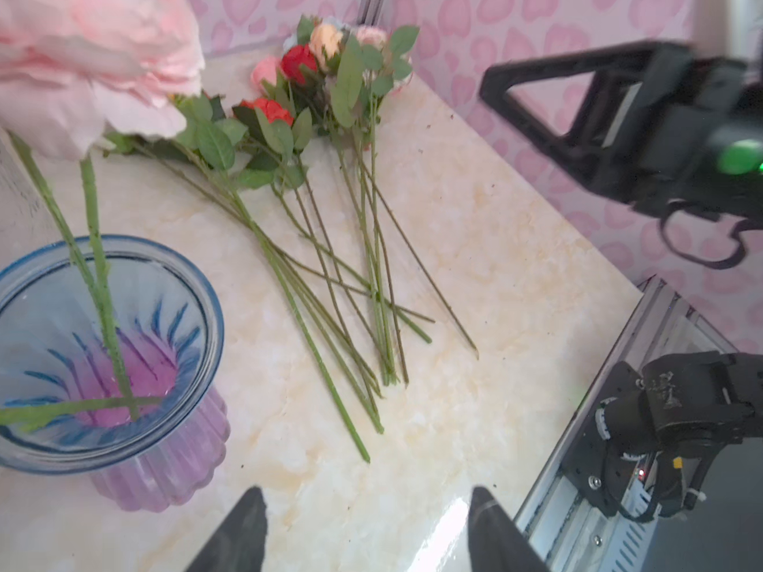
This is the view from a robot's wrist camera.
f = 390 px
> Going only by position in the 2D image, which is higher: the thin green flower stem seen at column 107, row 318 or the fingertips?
the thin green flower stem seen at column 107, row 318
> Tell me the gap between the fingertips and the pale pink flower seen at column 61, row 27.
127 mm
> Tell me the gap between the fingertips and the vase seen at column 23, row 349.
171 mm
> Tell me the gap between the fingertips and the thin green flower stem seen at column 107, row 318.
165 mm
